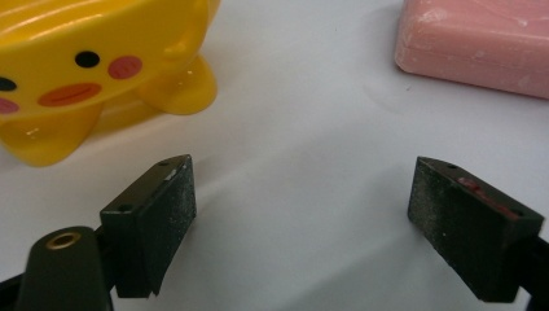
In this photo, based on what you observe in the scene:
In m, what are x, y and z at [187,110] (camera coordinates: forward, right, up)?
(0.122, -0.038, 0.020)

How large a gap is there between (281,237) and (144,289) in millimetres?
47

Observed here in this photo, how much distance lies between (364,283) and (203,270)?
0.053m

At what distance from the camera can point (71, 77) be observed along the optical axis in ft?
0.258

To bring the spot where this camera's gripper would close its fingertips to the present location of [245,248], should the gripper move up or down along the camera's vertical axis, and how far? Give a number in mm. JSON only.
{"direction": "down", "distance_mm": 24}

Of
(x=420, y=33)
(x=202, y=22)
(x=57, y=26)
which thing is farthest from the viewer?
(x=420, y=33)

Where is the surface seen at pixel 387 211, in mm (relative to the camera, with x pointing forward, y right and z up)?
(102, 41, -20)

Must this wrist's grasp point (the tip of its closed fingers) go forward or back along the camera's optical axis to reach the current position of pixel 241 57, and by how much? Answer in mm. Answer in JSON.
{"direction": "forward", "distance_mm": 26}

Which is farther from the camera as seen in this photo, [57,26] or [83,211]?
[83,211]

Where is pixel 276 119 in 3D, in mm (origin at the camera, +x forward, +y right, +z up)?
(122, 1, 16)

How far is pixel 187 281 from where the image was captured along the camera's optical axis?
92 millimetres

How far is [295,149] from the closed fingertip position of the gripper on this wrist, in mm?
10

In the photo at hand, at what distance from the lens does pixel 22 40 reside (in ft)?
0.221

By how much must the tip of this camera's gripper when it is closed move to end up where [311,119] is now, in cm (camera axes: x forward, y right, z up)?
(0.8, 0.6, 2.3)

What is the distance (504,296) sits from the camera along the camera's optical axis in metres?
0.062

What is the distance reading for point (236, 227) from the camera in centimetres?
10.0

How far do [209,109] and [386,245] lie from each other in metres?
0.090

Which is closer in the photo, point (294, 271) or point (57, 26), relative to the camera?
point (57, 26)

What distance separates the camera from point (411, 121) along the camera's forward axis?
0.394 feet

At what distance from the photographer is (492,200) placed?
63 millimetres

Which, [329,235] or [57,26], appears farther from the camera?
[329,235]

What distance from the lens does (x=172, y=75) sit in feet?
0.378

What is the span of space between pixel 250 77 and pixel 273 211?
66 millimetres

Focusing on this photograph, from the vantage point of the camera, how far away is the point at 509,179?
107 mm

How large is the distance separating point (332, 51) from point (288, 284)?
0.109 meters

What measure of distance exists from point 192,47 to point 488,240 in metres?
0.097

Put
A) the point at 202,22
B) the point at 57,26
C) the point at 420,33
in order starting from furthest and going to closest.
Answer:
the point at 420,33 → the point at 202,22 → the point at 57,26
